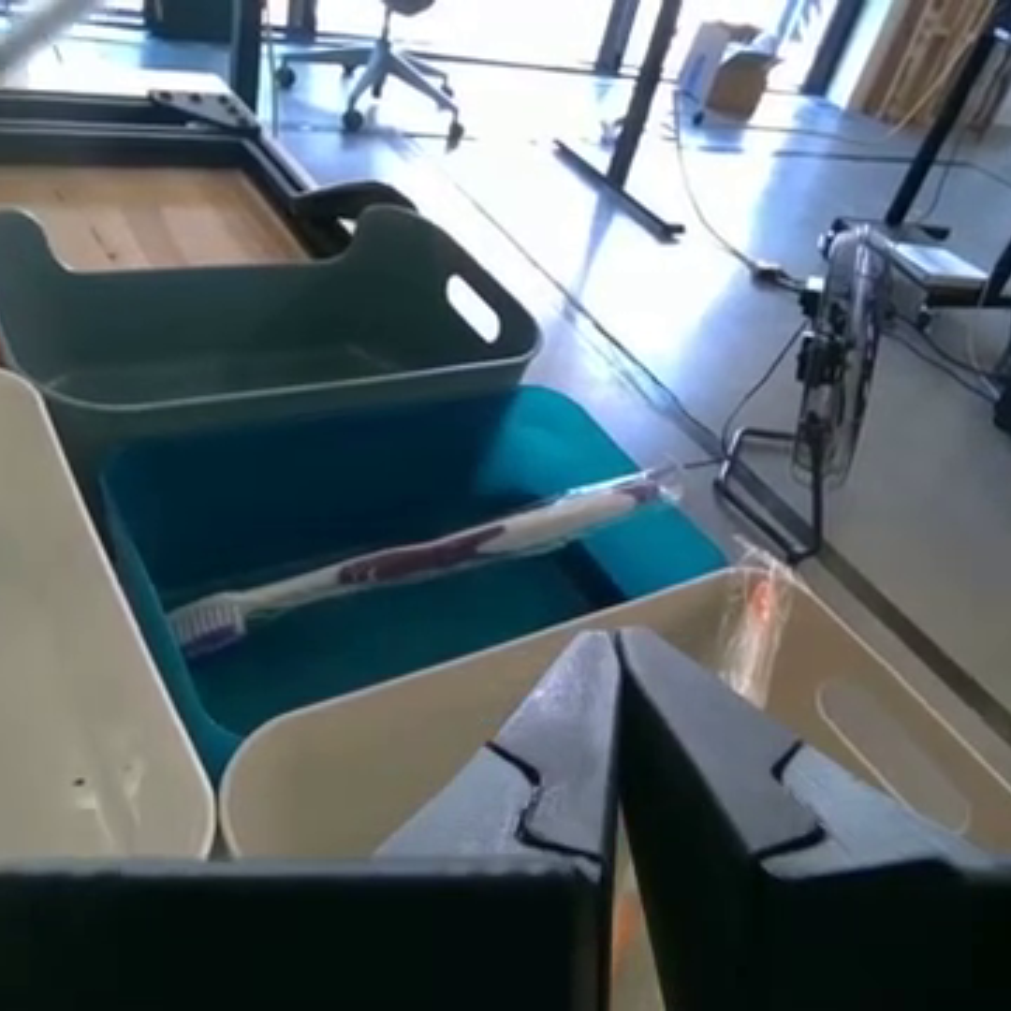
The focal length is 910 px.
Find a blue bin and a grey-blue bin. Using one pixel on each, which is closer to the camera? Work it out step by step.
Blue bin: pixel (256, 504), depth ~ 33.0 cm
Grey-blue bin: pixel (164, 352), depth ~ 41.9 cm
Depths: 33.0 < 41.9
Answer: blue bin
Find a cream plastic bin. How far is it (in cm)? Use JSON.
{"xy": [32, 762], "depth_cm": 26.5}
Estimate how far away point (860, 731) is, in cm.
28.5
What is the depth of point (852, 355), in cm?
185.7
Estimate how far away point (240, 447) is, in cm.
31.2
